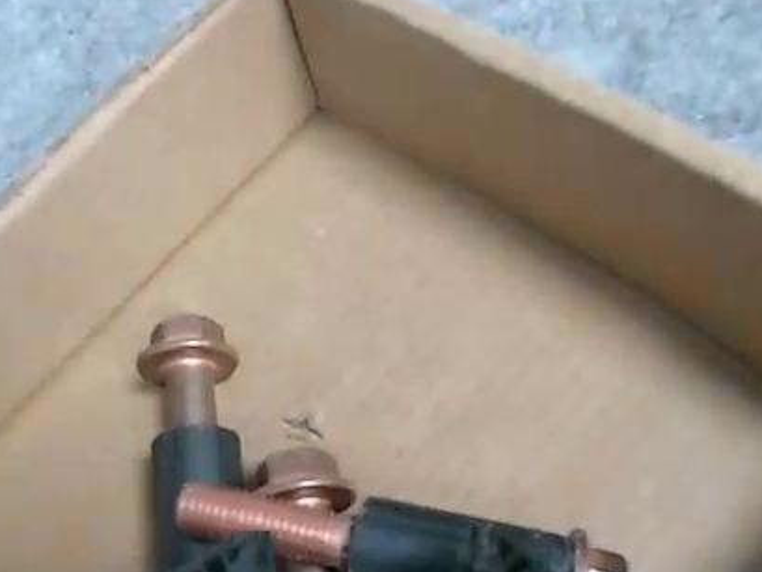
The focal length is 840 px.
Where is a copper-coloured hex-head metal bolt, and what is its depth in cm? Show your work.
Position in the image: (190, 358)
Edges: (167, 319), (215, 422)
Apparent size = √((215 − 167)² + (422 − 319)²) = 114 px
Physical size ≈ 2.3 cm
Distance from the camera = focal length × physical size / apparent size = 840 × 2.3 / 114 = 16.9 cm
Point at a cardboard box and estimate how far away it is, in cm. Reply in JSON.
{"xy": [541, 308], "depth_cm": 16.6}
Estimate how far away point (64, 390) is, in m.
0.189
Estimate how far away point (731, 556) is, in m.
0.140
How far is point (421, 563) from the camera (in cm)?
13.2
